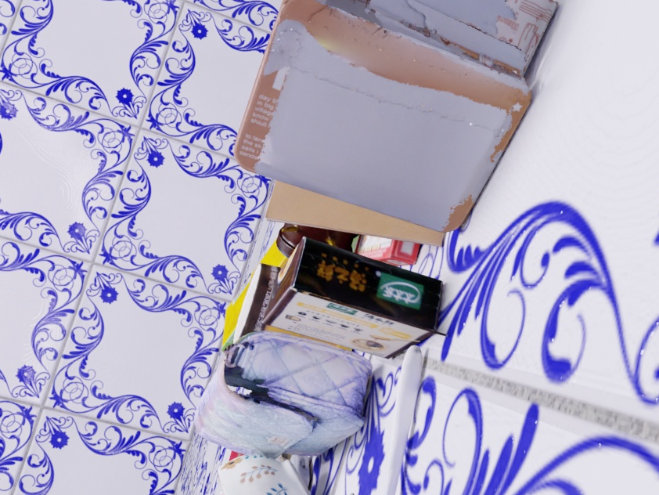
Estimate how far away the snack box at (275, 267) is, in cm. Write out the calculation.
Edge pixels: (221, 344), (356, 236)
Actual size ≈ 21.9 cm
Size in pixels = √((356 - 221)² + (344 - 236)²) = 173 px
Focal length ≈ 720 px
Distance from the camera = focal length · actual size / size in pixels = 720 · 21.9 / 173 = 91.1 cm
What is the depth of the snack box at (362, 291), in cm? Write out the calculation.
Edge pixels: (279, 283), (438, 319)
Actual size ≈ 12.4 cm
Size in pixels = √((438 - 279)² + (319 - 283)²) = 163 px
Distance from the camera = focal length · actual size / size in pixels = 720 · 12.4 / 163 = 54.8 cm
